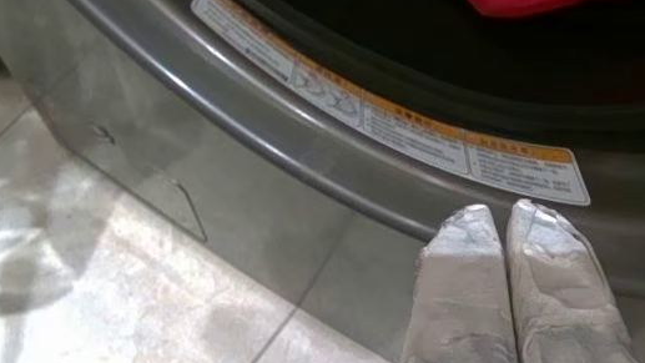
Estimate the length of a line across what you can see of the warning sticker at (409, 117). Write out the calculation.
Actual span ≈ 24.2 cm
Endpoints: (202, 22), (589, 200)
Apparent span = √((589 - 202)² + (200 - 22)²) = 426 px
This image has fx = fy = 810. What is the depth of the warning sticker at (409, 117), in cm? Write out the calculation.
Distance = focal length × actual span / apparent span = 810 × 24.2 / 426 = 46.0 cm
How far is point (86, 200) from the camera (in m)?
0.766
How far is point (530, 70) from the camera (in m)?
0.382
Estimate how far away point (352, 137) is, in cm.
46.4
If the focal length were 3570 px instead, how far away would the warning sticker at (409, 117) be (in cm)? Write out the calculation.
Distance = focal length × actual span / apparent span = 3570 × 24.2 / 426 = 202.8 cm
